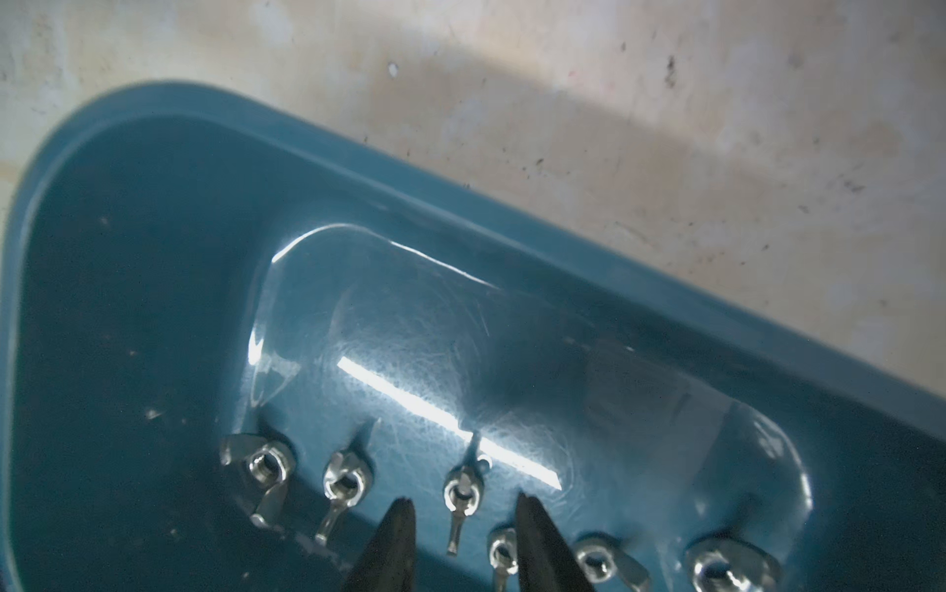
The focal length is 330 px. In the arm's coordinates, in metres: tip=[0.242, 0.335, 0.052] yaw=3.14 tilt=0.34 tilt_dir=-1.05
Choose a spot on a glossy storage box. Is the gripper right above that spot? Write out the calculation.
Glossy storage box: pixel (251, 280)
Spot straight below the gripper: (496, 432)
Error right in the picture ≈ -0.091 m
Error up in the picture ≈ 0.054 m
Picture right, in the arm's axes = (cos(yaw), sin(yaw)) = (cos(3.14), sin(3.14)) = (-1.000, 0.002)
Picture up, in the arm's axes = (-sin(yaw), cos(yaw)) = (-0.002, -1.000)
Move = error right · picture right + error up · picture up = -0.091 · (-1.000, 0.002) + 0.054 · (-0.002, -1.000) = (0.091, -0.054) m
Target = tip + move = (0.242, 0.335) + (0.091, -0.054) = (0.333, 0.281) m
Distance to move = √(0.091² + (-0.054)²) = 0.106 m
Lined up (within 0.02 m)? 0.106 ≥ 0.02, so no
